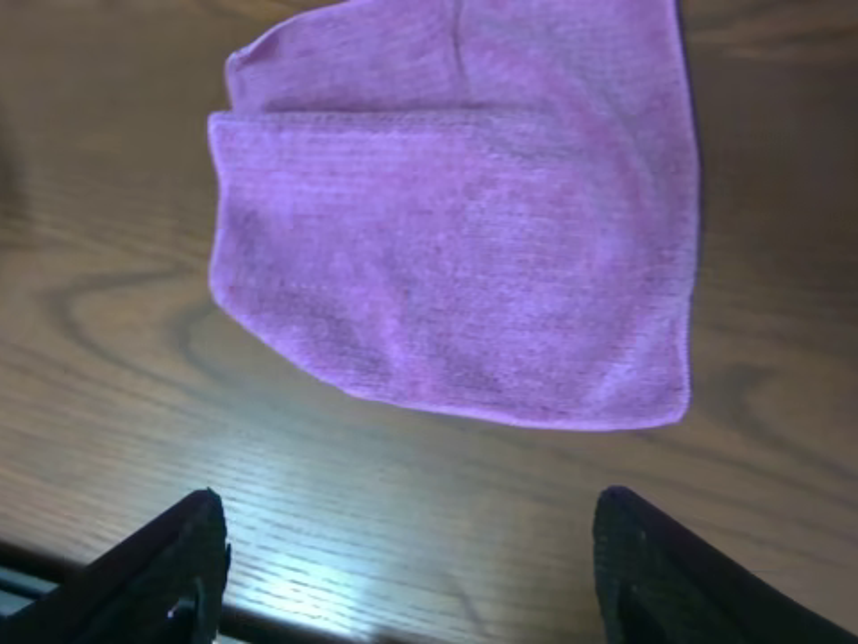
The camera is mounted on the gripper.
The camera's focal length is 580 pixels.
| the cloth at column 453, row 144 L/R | right |
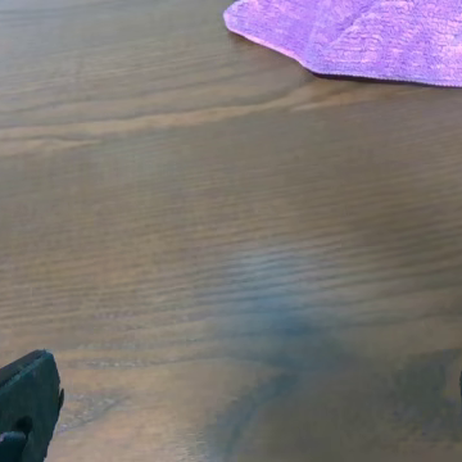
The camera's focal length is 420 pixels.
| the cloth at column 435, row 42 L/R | right |
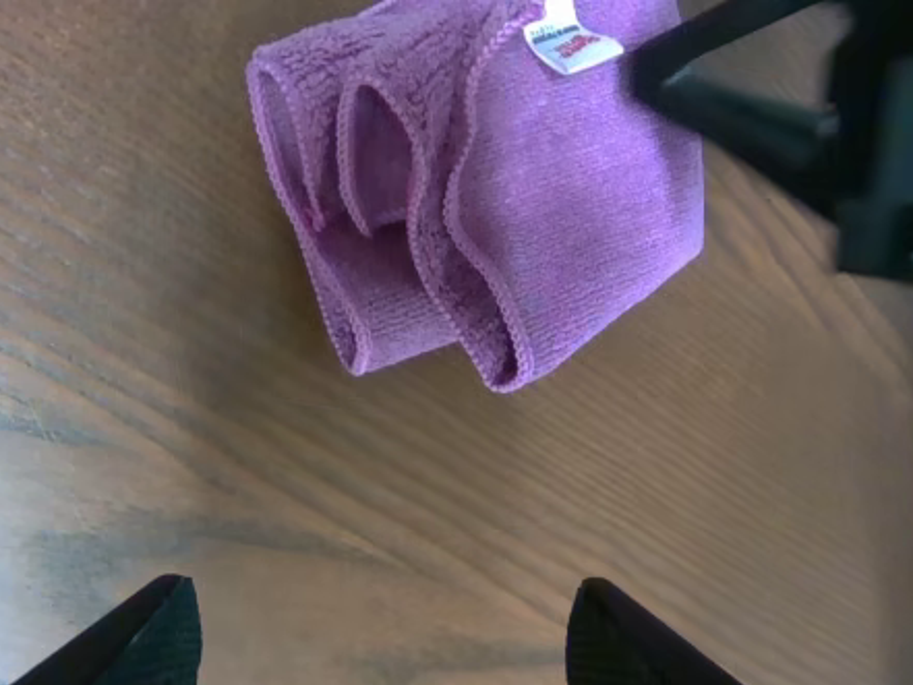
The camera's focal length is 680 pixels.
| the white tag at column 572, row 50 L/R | right |
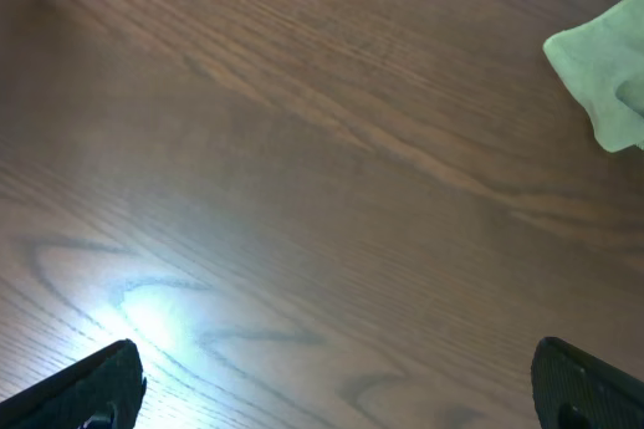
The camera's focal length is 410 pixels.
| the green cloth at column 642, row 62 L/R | right |
